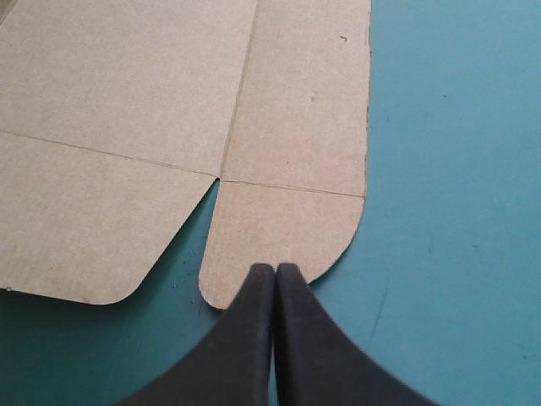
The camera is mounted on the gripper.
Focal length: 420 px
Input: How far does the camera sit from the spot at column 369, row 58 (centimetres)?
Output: Approximately 35.2 centimetres.
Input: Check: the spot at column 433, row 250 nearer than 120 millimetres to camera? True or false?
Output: false
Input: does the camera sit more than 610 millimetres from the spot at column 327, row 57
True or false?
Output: false
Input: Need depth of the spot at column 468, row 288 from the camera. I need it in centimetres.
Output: 25.5 centimetres.
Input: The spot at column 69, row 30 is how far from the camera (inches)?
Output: It's roughly 14.2 inches from the lens.
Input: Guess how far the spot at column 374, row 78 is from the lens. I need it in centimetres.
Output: Close to 34.1 centimetres.
